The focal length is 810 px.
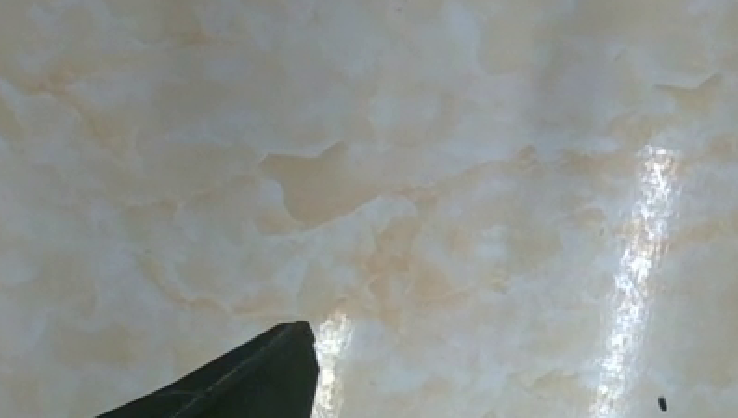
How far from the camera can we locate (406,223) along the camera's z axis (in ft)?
1.018

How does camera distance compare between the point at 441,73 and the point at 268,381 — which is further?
the point at 441,73

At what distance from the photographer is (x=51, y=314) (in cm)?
31.5

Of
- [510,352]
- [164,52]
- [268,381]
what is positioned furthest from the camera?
[510,352]

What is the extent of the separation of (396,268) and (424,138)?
2.01 inches

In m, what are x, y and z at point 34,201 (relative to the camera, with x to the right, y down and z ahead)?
(-0.114, -0.002, 0.308)

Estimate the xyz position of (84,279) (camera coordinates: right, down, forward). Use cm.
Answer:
(-10.0, 2.6, 31.3)

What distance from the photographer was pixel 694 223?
311 mm

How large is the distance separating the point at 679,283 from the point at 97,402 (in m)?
0.231

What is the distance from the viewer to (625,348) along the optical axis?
32.0 cm

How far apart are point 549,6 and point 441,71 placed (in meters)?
0.047

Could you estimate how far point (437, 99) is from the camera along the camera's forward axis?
0.303 meters

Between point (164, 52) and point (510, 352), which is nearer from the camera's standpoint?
point (164, 52)

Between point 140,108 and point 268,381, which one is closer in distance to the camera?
point 268,381

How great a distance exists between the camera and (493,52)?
0.300 metres

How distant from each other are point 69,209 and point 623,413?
0.748 feet

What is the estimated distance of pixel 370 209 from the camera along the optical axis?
309mm

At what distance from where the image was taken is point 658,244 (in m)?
0.313

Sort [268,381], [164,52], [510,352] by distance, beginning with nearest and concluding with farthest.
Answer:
1. [268,381]
2. [164,52]
3. [510,352]

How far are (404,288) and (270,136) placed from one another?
0.075m

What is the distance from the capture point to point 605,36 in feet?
0.981

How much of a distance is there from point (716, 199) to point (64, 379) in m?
0.260

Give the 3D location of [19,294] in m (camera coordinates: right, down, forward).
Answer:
(-0.122, 0.031, 0.314)
